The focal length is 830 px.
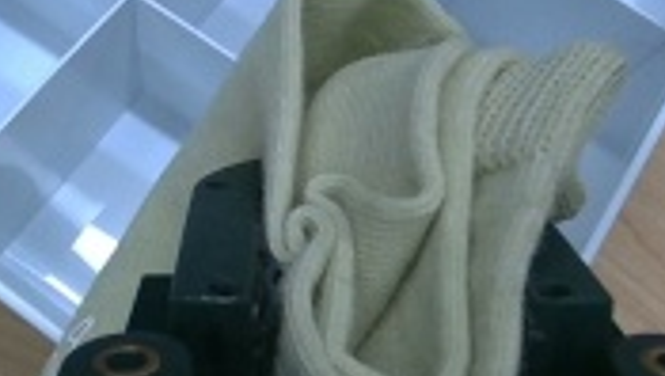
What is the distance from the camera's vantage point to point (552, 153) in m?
0.084

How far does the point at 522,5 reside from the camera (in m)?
0.246

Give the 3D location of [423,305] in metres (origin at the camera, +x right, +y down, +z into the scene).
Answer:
(0.009, 0.011, 0.081)

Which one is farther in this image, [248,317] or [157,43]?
[157,43]

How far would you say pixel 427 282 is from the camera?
0.268 feet

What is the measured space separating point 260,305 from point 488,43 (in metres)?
0.206

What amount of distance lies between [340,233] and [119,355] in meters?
0.025

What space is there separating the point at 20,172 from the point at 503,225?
16.0 cm

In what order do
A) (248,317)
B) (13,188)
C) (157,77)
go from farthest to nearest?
1. (157,77)
2. (13,188)
3. (248,317)

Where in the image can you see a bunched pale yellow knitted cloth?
[389, 195]

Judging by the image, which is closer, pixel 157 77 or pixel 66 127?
pixel 66 127

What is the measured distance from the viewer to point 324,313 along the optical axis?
0.263ft

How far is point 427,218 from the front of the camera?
0.082 m

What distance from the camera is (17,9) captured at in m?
0.256

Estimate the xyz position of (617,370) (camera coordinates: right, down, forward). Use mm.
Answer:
(23, 15, 70)

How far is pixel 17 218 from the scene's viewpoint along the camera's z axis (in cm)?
22.5

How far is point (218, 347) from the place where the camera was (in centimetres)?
7.5
